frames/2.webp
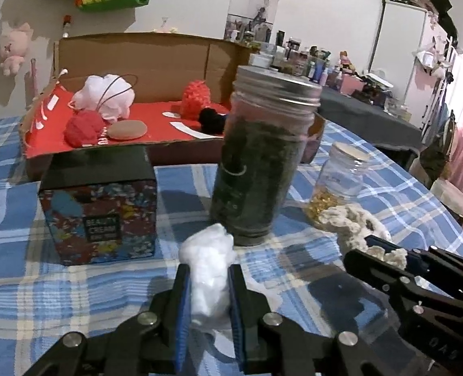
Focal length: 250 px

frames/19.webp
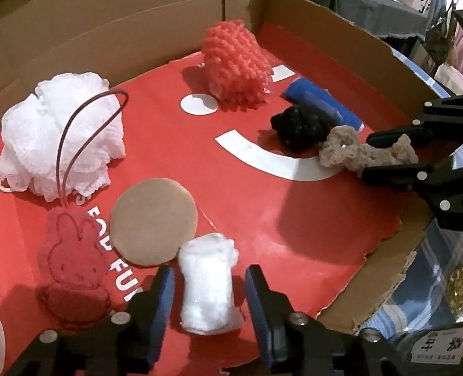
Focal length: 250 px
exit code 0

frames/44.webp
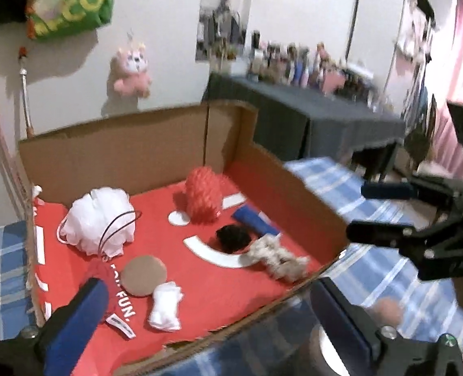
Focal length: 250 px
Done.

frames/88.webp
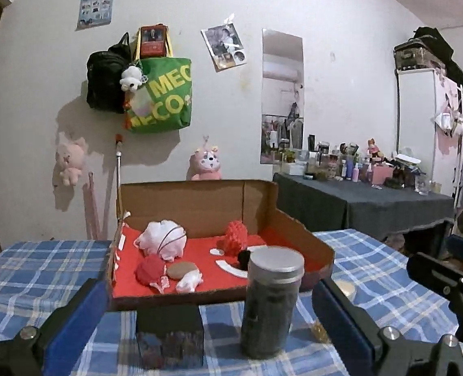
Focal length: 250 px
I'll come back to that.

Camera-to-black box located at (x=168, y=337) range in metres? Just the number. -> 0.204
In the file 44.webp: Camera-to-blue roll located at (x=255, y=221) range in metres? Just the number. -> 0.355
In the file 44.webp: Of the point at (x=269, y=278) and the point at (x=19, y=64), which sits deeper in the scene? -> point at (x=19, y=64)
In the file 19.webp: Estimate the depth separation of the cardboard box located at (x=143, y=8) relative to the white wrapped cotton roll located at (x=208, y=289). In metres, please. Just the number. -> 0.059
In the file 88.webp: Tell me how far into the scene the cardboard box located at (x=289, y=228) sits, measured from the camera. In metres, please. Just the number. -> 0.522
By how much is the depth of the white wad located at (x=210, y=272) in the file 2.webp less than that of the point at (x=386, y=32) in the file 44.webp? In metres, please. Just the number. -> 1.205
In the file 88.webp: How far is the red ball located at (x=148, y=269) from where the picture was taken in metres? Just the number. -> 0.372
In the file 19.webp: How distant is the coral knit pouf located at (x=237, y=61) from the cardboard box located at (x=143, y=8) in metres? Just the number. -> 0.101
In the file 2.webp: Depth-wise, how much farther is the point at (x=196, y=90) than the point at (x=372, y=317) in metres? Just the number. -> 0.241
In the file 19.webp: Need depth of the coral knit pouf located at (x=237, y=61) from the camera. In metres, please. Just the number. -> 0.177
